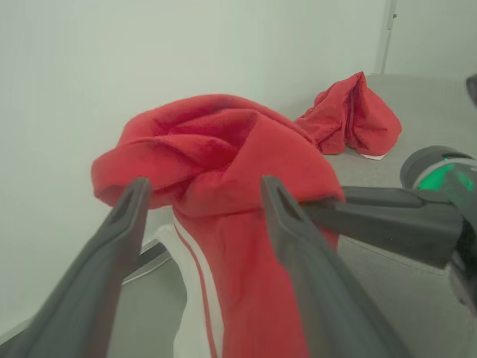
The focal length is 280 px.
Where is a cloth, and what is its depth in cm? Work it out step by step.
Position in the image: (350, 119)
Endpoints: (324, 91), (376, 159)
Apparent size = √((376 − 324)² + (159 − 91)²) = 86 px
True size ≈ 15.2 cm
Distance from the camera = focal length × true size ÷ apparent size = 280 × 15.2 ÷ 86 = 49.5 cm
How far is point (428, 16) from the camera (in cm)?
117.9
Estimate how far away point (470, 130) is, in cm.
55.1
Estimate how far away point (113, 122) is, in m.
0.60
